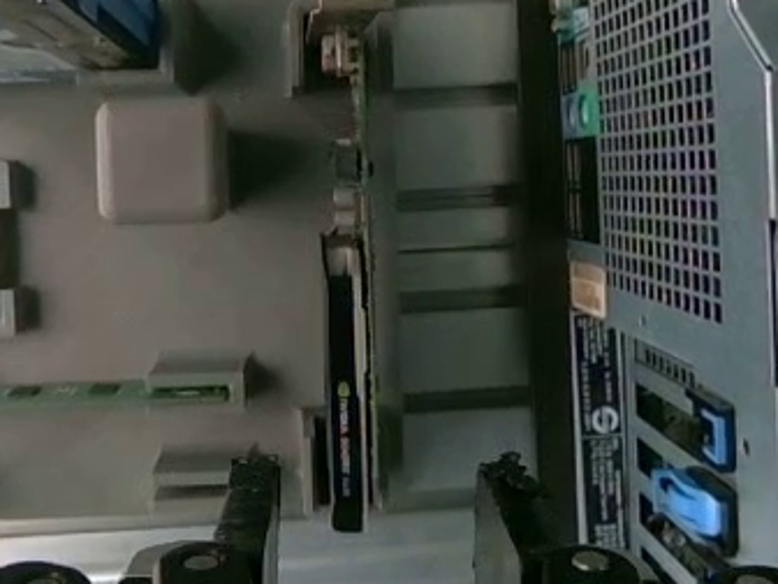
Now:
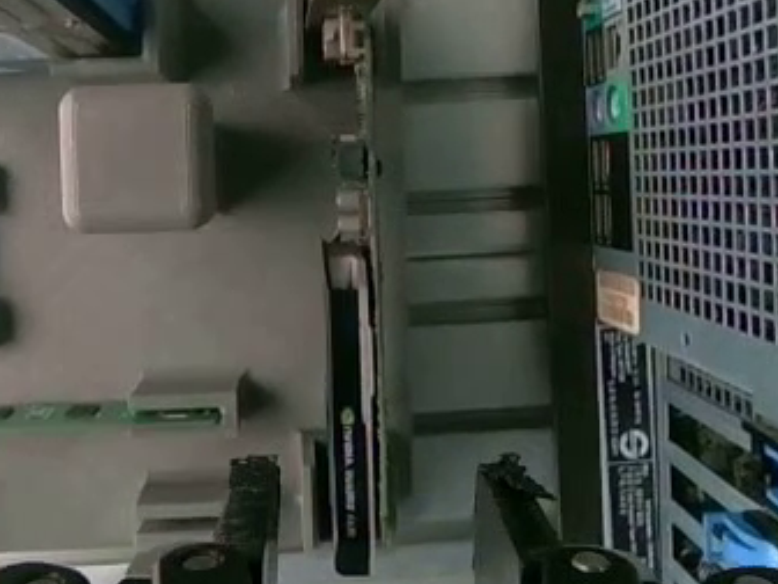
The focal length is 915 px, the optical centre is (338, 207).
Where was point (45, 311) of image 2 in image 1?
[69, 299]
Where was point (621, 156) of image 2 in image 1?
[590, 158]
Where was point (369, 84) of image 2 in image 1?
[362, 94]
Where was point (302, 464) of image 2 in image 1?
[302, 437]
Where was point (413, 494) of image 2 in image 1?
[404, 465]
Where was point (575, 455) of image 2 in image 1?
[551, 430]
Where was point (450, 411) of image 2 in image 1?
[438, 390]
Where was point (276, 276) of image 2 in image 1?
[279, 267]
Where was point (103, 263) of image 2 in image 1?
[121, 255]
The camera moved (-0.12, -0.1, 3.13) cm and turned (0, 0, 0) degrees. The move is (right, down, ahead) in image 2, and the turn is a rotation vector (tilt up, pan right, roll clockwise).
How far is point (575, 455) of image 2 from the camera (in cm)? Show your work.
In image 1: (551, 430)
Lens distortion: small
Without the rotation = (551, 430) rotated by (0, 0, 0) degrees = (551, 430)
Shift in y = 430 − 455 = -25 px
Pixels from centre = 430 − 207 = 223 px
Depth = (focal length × move down − pixels from centre × move ahead) / shift = (915 × (-0.1) − 223 × 3.13) / (-25) = (-91.5 − 697.99) / (-25) = -789.49 / (-25) = 31.6 cm
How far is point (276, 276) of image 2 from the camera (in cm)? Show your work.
In image 1: (279, 267)
Lens distortion: small
Without the rotation = (279, 267) rotated by (0, 0, 0) degrees = (279, 267)
Shift in y = 267 − 276 = -9 px, too small to triangulate
Estimated depth ≈ 32.1 cm
